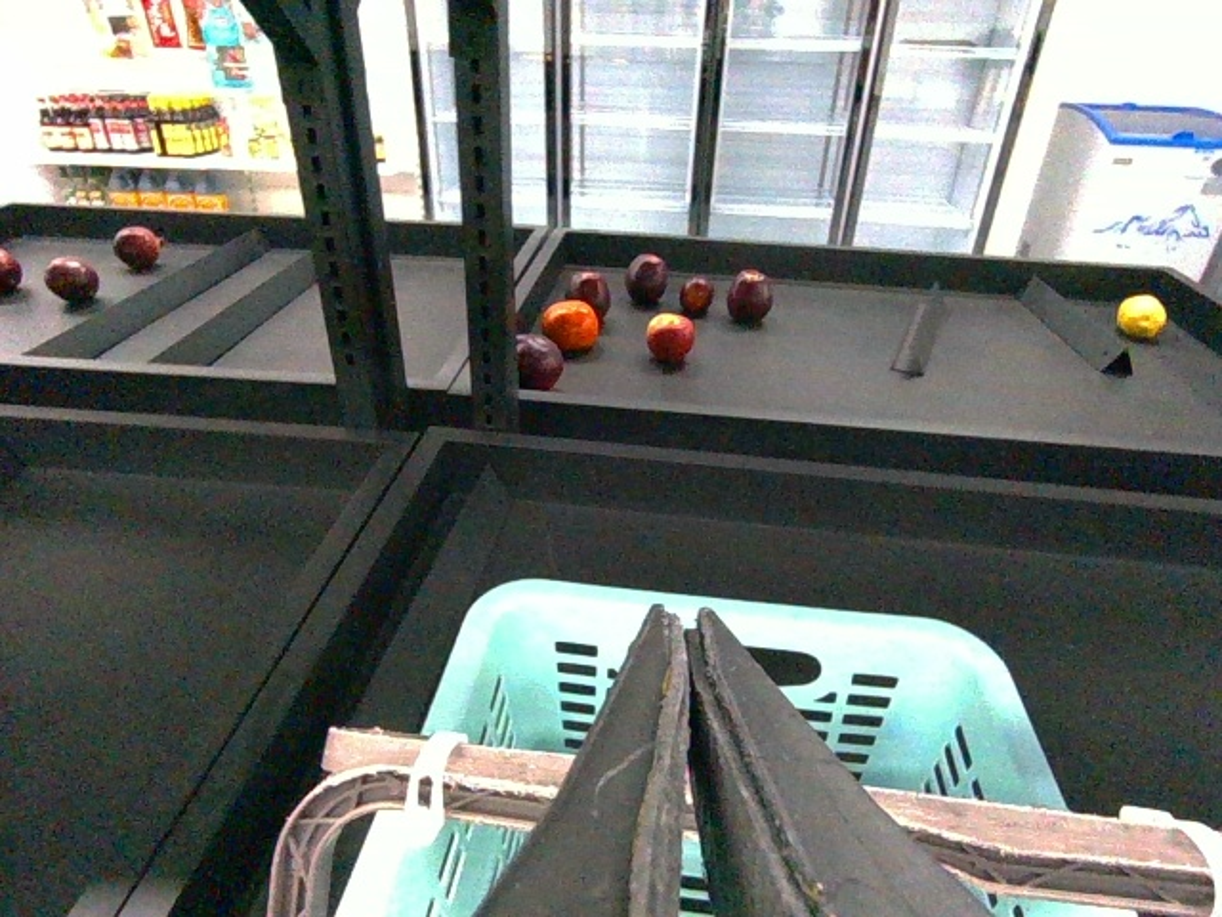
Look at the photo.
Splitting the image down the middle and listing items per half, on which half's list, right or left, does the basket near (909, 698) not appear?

left

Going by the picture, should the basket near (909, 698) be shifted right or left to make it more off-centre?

right

